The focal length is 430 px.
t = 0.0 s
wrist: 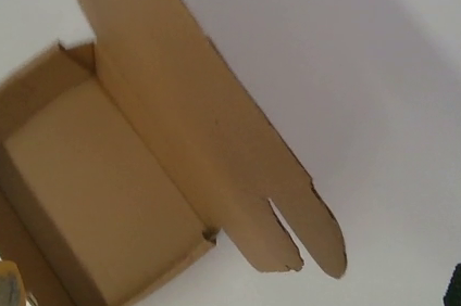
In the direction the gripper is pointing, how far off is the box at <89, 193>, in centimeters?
17.2 cm

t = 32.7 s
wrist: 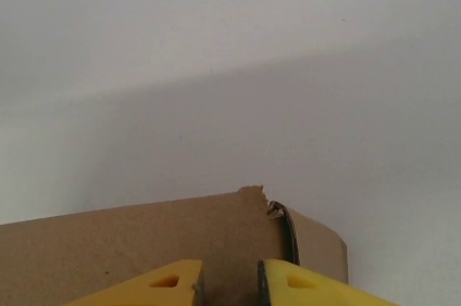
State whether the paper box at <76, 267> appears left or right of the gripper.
left

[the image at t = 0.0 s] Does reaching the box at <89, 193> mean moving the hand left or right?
left

